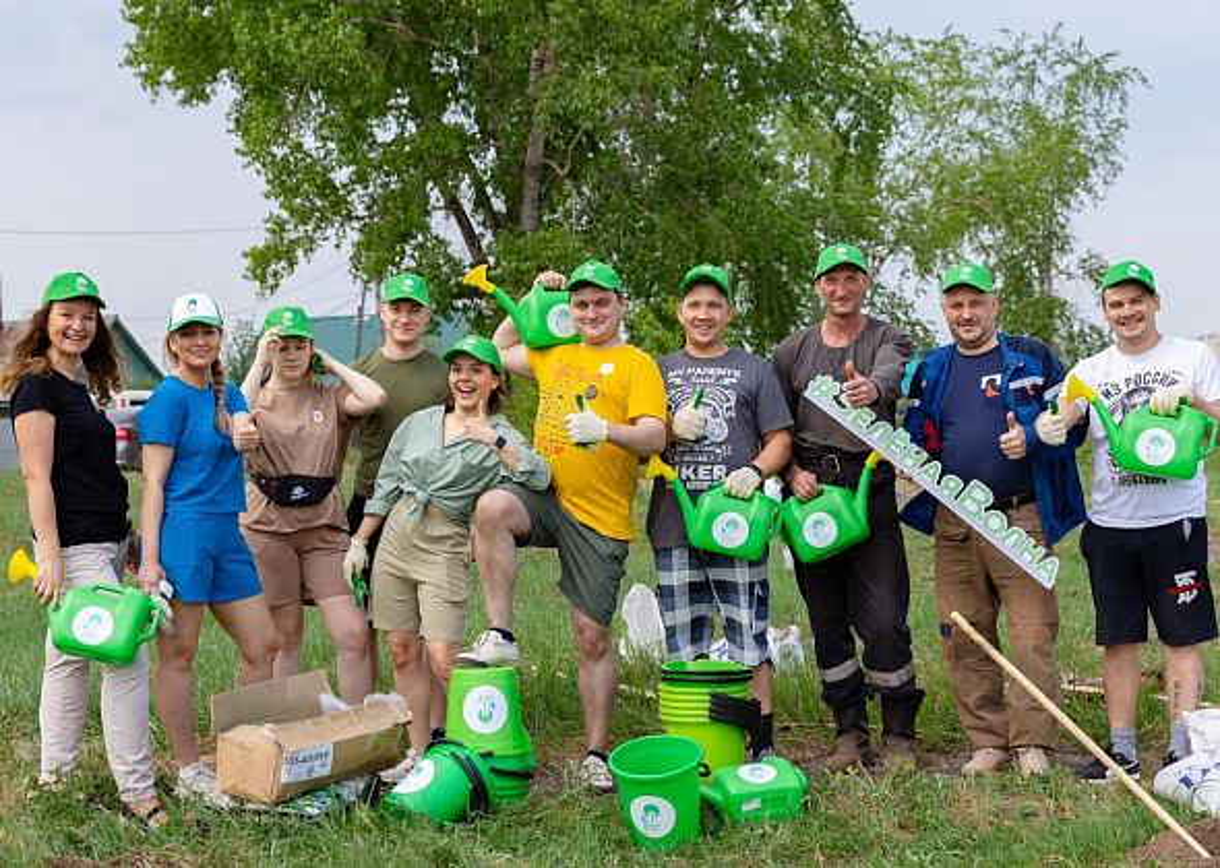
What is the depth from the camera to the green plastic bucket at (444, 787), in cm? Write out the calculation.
Opposite edges: (381, 800), (493, 800)
Actual size parallel to the image plane ≈ 39.2 cm
Size in the image = 493 - 381 = 112 px
Focal length ≈ 1440 px
Distance from the camera = focal length * actual size / size in the image = 1440 * 39.2 / 112 = 504.0 cm
